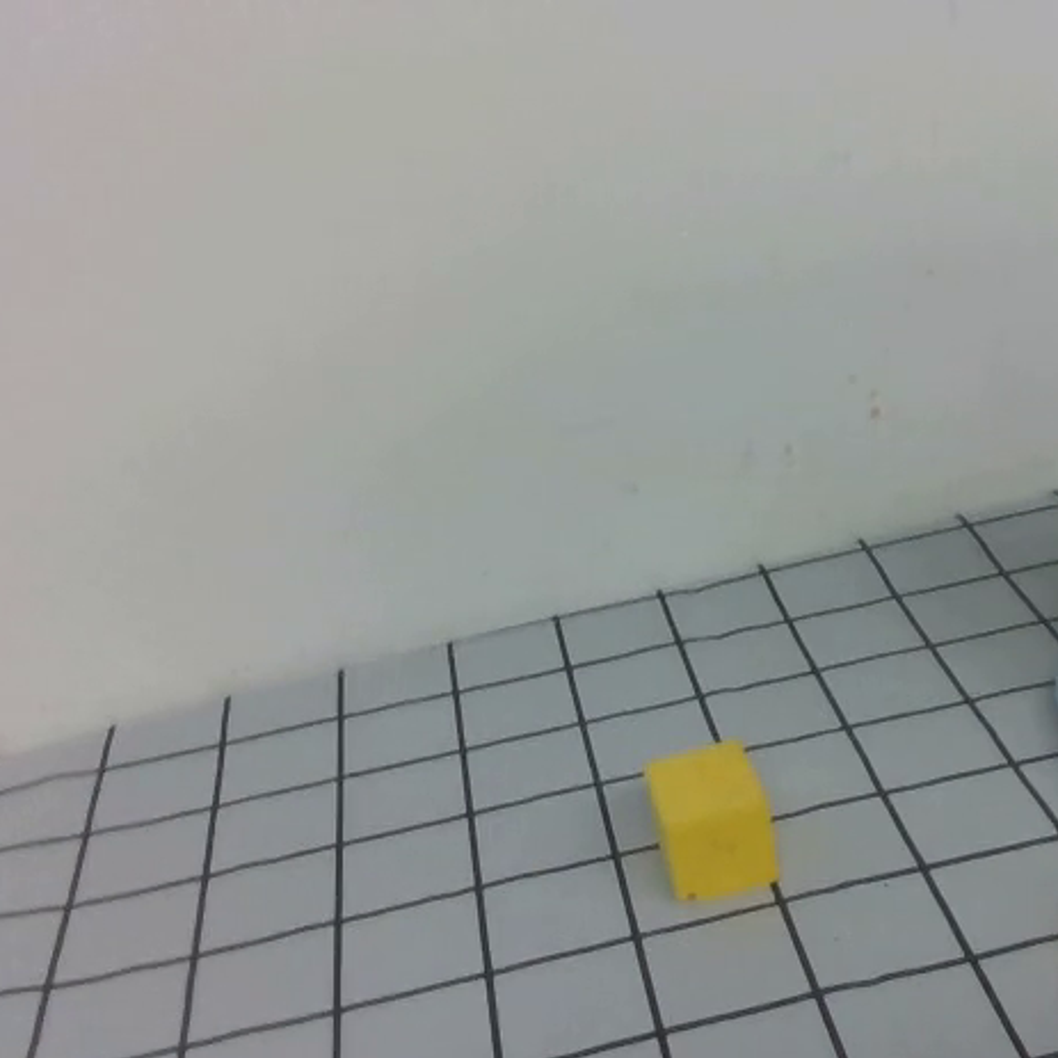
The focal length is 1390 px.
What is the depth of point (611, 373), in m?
0.590
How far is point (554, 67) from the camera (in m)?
0.521
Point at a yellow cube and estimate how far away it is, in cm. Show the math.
Position in the image: (709, 800)
Endpoints: (696, 751), (731, 891)
Size in the image = √((731 − 696)² + (891 − 751)²) = 144 px
True size ≈ 4.7 cm
Distance from the camera = focal length × true size ÷ size in the image = 1390 × 4.7 ÷ 144 = 45.4 cm
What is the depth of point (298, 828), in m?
0.530
